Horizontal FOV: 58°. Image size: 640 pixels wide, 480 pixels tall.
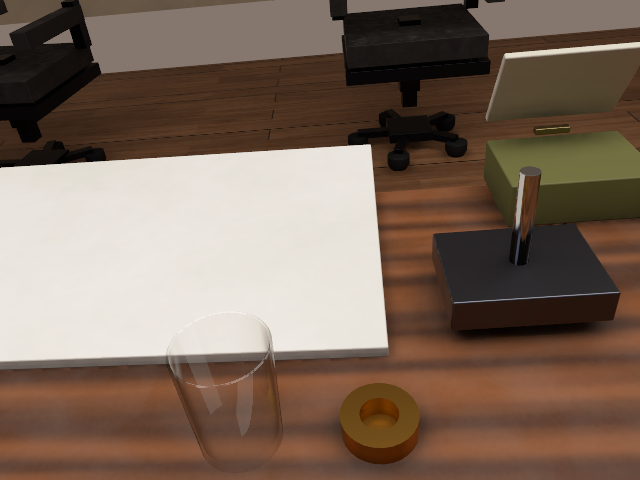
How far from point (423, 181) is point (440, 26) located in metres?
0.578

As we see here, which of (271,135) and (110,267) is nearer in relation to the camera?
(110,267)

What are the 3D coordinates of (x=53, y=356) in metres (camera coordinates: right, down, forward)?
(-0.226, 0.099, 0.491)

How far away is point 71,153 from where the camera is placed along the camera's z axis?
8.364 feet

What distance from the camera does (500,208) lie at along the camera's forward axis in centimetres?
63.2

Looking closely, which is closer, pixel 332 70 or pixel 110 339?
pixel 110 339

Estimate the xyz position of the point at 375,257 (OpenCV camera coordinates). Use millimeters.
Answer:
(54, 17, 567)

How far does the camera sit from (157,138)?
2.807m

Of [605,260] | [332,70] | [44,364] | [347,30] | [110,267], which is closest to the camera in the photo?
[44,364]

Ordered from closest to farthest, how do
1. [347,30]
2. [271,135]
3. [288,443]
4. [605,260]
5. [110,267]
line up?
[288,443]
[605,260]
[110,267]
[347,30]
[271,135]

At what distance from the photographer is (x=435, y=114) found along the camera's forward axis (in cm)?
256.0

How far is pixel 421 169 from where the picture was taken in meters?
2.320

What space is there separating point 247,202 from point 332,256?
0.505 ft

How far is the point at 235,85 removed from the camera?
10.980 feet

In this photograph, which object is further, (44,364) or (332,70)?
(332,70)

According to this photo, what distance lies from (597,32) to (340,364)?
380.8 cm

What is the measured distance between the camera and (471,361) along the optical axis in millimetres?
462

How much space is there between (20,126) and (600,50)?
7.770 ft

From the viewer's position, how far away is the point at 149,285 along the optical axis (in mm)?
561

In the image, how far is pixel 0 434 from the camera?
442 mm

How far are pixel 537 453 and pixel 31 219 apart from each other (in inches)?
23.53

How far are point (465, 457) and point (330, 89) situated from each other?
9.620 ft

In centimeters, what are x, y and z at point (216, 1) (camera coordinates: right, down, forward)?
(-92.0, -212.0, 513.8)
